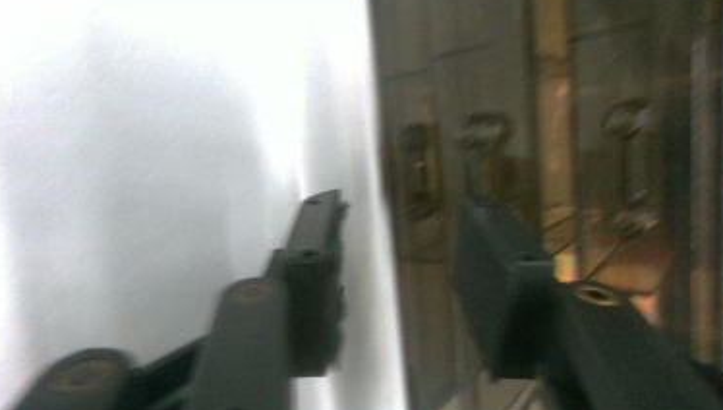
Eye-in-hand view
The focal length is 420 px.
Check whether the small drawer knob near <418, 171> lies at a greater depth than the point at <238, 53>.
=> yes
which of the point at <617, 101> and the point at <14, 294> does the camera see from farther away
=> the point at <617, 101>
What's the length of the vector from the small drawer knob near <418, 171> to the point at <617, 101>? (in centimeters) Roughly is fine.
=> approximately 7 cm
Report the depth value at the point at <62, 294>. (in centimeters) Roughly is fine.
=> approximately 9 cm
